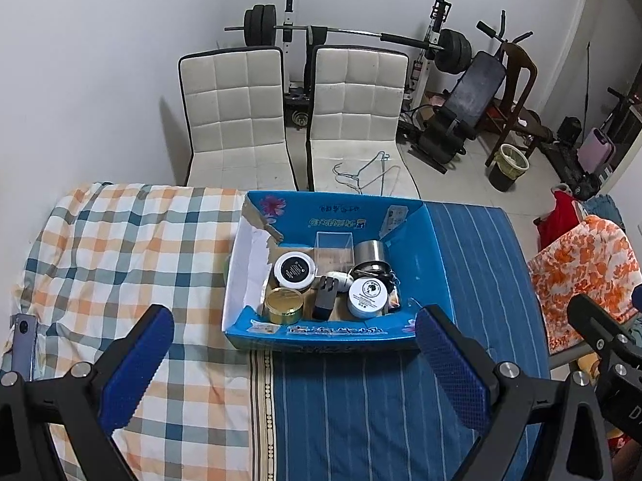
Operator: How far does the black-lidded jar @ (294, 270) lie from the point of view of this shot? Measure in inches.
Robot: I'd say 20.3 in.
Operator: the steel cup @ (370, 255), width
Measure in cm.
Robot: Roughly 5.6 cm.
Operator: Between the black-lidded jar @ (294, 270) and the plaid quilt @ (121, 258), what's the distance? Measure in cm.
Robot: I get 35.3 cm.
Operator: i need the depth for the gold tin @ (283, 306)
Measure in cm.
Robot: About 45.6 cm from the camera.
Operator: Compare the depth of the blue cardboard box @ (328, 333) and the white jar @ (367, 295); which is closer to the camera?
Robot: It looks like the blue cardboard box is nearer.
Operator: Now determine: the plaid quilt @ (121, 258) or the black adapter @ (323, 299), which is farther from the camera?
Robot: My answer is the plaid quilt.
